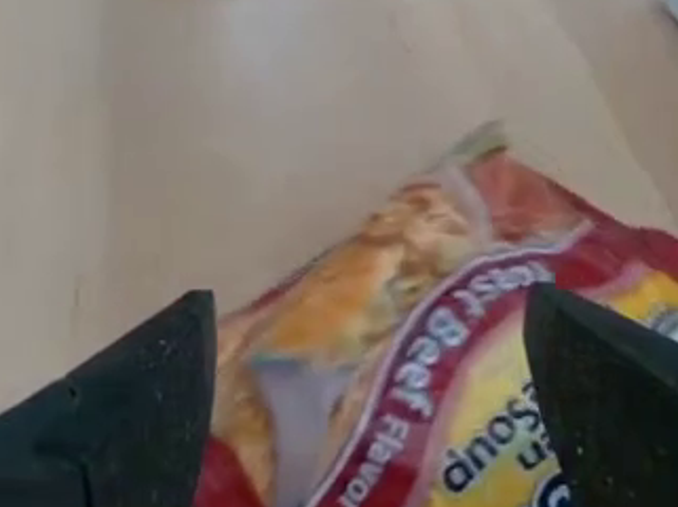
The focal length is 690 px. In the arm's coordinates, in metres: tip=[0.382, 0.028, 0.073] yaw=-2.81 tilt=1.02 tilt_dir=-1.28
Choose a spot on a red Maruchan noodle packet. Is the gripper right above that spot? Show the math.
Red Maruchan noodle packet: at (379, 467)
Spot straight below the gripper: (334, 447)
Offset right in the picture: about 0.009 m
Offset up in the picture: about -0.005 m
Picture right, in the arm's axes = (cos(yaw), sin(yaw)) = (cos(-2.81), sin(-2.81)) = (-0.946, -0.326)
Picture up, in the arm's axes = (-sin(yaw), cos(yaw)) = (0.326, -0.946)
Move = offset right * picture right + offset up * picture up = 0.009 * (-0.946, -0.326) + (-0.005) * (0.326, -0.946) = (-0.010, 0.002) m
Target = tip + move = (0.382, 0.028) + (-0.010, 0.002) = (0.372, 0.030) m
Length of the move = sqrt((-0.010)^2 + 0.002^2) = 0.010 m
Lined up (within 0.02 m)? 0.010 < 0.02, so yes
